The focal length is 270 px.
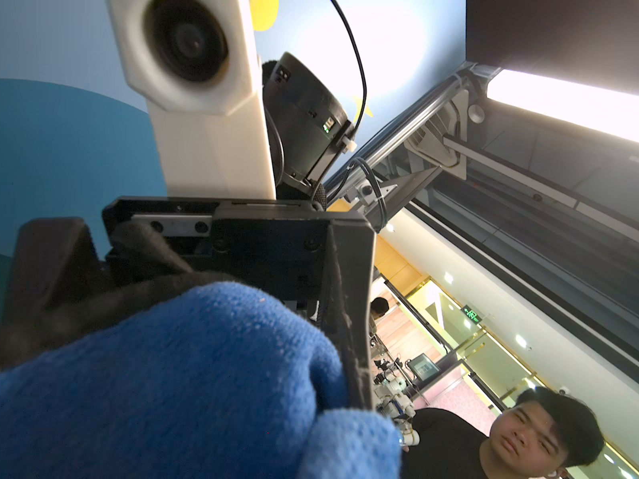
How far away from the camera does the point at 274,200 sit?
120mm

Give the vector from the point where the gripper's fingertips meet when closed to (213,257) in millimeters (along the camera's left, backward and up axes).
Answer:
(38, -15, 50)

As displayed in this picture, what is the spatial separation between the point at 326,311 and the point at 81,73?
0.464 meters

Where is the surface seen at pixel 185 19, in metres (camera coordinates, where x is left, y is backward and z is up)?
(0.041, -0.084, 0.062)

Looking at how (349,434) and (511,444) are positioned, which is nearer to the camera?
(349,434)

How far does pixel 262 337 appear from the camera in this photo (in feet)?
0.190

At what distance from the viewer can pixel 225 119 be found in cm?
10.4

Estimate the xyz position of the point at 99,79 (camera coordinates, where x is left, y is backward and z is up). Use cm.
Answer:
(30.0, -36.0, 20.2)

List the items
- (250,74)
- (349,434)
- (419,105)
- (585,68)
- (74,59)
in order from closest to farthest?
(349,434) < (250,74) < (74,59) < (585,68) < (419,105)

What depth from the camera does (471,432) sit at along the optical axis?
85.3 cm

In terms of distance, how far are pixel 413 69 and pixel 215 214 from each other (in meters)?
0.683

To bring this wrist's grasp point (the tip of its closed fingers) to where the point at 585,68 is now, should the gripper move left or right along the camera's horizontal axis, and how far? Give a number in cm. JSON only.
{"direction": "right", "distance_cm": 44.5}

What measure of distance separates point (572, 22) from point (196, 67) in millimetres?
641

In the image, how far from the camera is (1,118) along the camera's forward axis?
32.4 cm

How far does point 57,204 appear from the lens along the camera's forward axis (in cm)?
39.7

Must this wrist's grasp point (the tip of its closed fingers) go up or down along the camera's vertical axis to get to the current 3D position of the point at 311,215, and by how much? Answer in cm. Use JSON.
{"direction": "up", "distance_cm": 6.6}

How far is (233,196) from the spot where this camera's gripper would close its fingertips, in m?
0.087

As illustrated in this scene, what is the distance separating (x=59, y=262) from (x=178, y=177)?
0.056 m

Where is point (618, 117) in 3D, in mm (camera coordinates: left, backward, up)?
(-477, -477, 181)

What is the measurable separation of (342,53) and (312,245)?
1.764 ft

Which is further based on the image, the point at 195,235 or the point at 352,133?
the point at 352,133

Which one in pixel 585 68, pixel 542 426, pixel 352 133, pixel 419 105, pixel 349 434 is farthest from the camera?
pixel 542 426

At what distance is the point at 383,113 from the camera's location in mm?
662

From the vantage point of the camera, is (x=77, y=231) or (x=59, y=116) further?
(x=59, y=116)

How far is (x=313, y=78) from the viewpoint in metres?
0.193

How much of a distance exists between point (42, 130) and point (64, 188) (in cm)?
8.0

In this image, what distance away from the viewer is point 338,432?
55 millimetres
